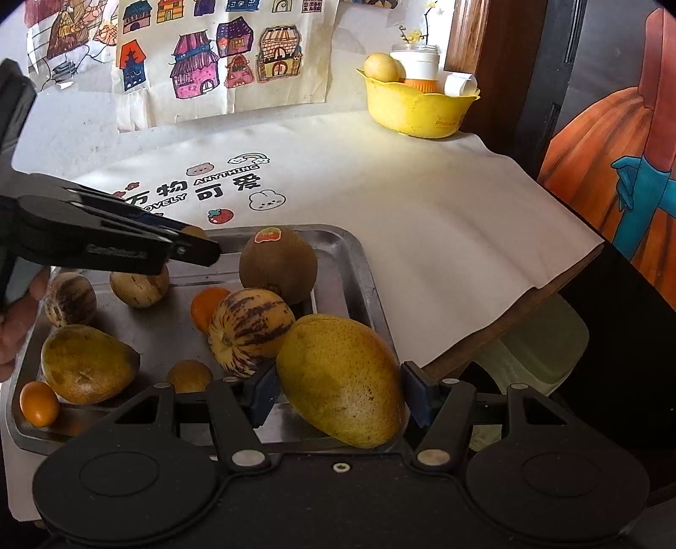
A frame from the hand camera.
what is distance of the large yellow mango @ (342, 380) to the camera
I'd say 11.2 centimetres.
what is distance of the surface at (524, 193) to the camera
I'd say 40.5 centimetres.
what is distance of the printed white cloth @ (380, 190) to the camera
I'd say 35.9 centimetres.
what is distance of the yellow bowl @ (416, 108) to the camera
I'd say 42.5 centimetres.
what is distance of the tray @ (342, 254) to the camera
I'd say 26.6 centimetres.
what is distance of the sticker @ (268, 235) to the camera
I'd say 21.2 centimetres.
